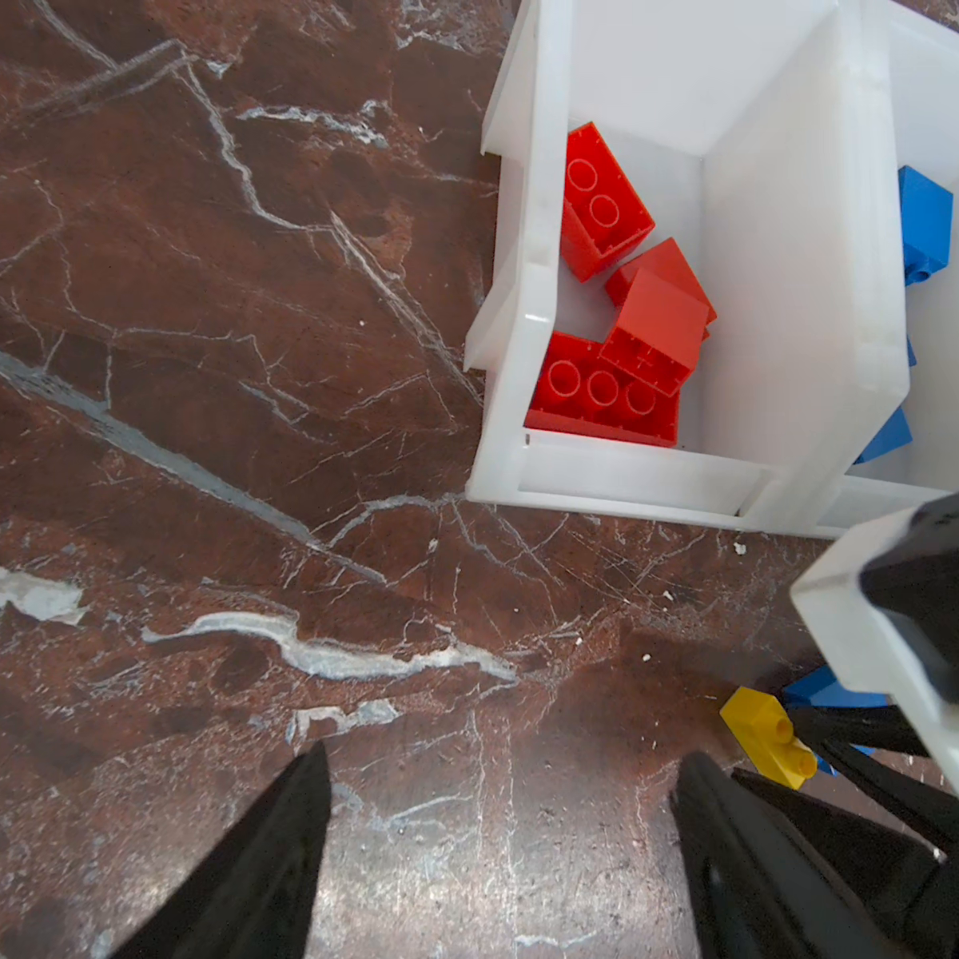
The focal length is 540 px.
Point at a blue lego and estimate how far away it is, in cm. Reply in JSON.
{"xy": [922, 194], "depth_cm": 25.4}
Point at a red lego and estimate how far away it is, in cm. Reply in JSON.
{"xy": [608, 221], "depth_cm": 21.9}
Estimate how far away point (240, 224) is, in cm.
19.7
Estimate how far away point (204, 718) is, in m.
0.173
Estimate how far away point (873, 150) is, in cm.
18.4
